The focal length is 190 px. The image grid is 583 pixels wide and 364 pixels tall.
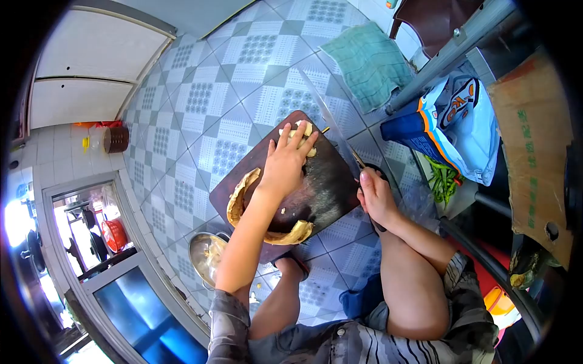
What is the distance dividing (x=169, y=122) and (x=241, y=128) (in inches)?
16.37

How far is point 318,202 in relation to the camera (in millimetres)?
433

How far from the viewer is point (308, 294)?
683mm

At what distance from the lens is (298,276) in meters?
0.59

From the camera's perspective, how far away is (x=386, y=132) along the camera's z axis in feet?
1.35

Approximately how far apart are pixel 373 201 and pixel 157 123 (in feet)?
3.21

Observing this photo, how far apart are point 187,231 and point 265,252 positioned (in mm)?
524

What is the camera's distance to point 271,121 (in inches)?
22.72

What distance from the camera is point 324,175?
0.42 meters

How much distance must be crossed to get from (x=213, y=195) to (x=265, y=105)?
334mm

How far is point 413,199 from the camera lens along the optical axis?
19.71 inches

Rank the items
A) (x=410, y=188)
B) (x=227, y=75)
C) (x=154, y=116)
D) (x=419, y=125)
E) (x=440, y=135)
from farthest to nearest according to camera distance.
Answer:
(x=154, y=116)
(x=227, y=75)
(x=410, y=188)
(x=419, y=125)
(x=440, y=135)

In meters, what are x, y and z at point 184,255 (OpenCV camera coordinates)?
(-0.588, 0.366, 0.823)

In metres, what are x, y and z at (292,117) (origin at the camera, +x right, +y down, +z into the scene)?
(-0.005, -0.158, 0.402)

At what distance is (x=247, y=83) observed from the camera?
0.57 meters

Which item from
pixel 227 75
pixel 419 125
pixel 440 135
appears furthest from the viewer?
pixel 227 75

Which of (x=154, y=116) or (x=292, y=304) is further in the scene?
(x=154, y=116)

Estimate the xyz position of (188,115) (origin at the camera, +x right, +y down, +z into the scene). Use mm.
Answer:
(-444, -301, 654)

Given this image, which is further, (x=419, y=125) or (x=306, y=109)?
(x=306, y=109)

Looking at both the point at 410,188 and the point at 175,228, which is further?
the point at 175,228

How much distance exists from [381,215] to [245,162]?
335 mm

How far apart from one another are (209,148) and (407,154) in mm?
699

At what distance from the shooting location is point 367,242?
586mm
